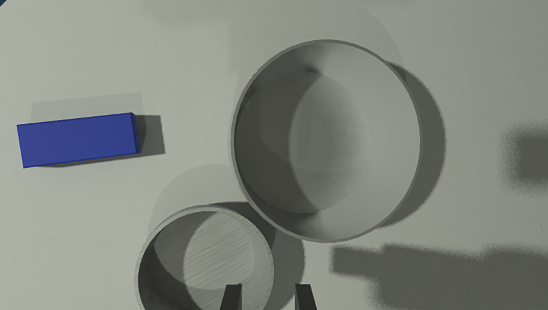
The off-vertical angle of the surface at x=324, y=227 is 8°.
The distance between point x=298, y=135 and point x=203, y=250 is 9cm.
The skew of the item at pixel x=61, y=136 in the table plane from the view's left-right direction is 8°.
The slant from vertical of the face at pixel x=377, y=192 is 9°.
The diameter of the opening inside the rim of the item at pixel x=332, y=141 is 10cm.
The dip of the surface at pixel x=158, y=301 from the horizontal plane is 76°.
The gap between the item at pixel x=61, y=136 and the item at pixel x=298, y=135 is 5cm.
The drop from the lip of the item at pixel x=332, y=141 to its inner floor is 4cm.
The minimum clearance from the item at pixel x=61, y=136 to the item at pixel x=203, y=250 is 4cm.
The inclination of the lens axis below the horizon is 77°.
